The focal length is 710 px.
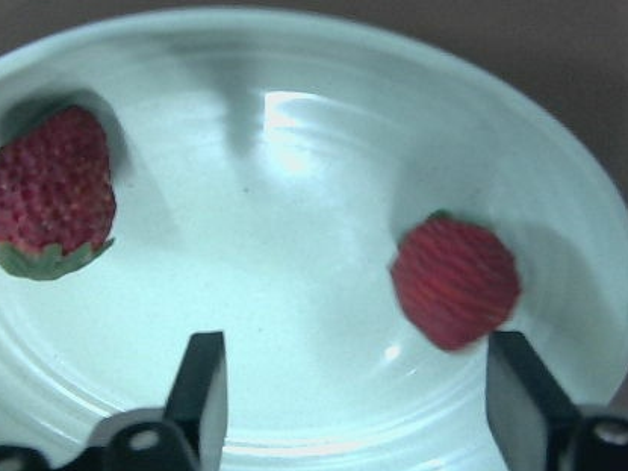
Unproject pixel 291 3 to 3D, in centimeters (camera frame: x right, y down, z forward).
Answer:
(-0.5, -4.9, 14.6)

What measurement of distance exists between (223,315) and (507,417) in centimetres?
9.3

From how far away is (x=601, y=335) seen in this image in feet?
0.621

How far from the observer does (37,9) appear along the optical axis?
148 millimetres

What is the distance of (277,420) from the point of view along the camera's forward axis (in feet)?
0.791

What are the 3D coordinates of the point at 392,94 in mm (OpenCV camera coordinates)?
(16, -29, 146)

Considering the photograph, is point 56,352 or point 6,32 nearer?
point 6,32

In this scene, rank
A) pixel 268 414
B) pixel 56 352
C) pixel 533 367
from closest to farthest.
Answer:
pixel 533 367
pixel 56 352
pixel 268 414

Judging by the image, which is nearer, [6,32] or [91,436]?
[6,32]

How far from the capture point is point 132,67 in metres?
0.142

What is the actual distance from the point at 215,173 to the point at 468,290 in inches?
2.68

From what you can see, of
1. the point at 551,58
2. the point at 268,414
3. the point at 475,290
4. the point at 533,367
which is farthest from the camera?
the point at 268,414

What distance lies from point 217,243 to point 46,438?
97mm

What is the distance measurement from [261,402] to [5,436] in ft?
0.263

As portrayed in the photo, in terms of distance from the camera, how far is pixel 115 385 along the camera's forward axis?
0.228 metres

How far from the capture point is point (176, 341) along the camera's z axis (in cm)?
21.5

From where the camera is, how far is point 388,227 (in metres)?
0.182

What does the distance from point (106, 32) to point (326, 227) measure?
0.079 meters

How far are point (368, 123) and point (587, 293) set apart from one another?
0.244 feet

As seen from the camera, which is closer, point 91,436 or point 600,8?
point 600,8

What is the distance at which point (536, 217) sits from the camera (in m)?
0.170

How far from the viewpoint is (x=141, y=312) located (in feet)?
0.677

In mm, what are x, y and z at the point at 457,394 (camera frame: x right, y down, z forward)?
(45, 49, 224)
